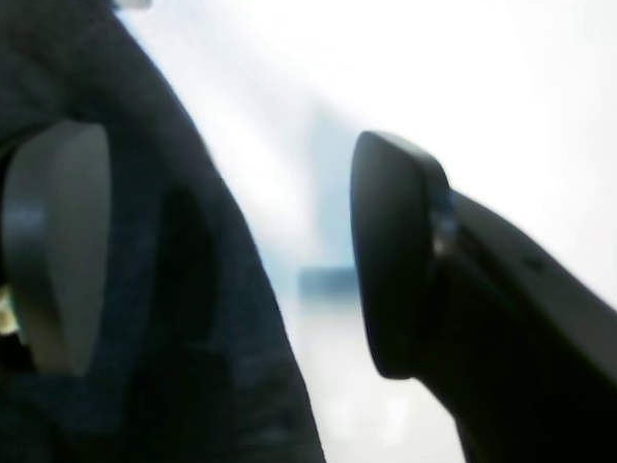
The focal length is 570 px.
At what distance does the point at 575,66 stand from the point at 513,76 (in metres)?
0.02

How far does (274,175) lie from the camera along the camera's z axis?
6.88 inches

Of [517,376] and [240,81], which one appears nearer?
[517,376]

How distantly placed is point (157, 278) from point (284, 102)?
6.7 cm

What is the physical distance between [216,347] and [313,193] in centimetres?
5.7

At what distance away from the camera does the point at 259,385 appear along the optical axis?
7.02 inches

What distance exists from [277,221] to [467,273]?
10.2cm

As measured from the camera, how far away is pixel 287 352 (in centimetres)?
17.7

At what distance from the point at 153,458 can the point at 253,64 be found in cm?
13.1

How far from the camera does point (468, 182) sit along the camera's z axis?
0.18 meters

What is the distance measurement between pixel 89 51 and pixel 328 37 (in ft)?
0.23

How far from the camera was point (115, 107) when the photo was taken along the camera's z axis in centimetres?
16.4

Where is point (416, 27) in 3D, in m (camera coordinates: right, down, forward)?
(0.030, -0.059, 0.169)

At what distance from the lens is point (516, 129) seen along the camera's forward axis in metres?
0.17

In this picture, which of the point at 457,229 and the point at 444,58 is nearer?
the point at 457,229

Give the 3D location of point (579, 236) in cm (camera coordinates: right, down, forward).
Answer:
(7.9, 0.1, 18.2)

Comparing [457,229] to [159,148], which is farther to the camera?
[159,148]

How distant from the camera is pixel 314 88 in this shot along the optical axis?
17.0 centimetres

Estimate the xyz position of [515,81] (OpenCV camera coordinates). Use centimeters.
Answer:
(5.8, -4.3, 17.3)

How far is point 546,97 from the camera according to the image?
6.86 inches

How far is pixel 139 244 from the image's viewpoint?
17.4 cm
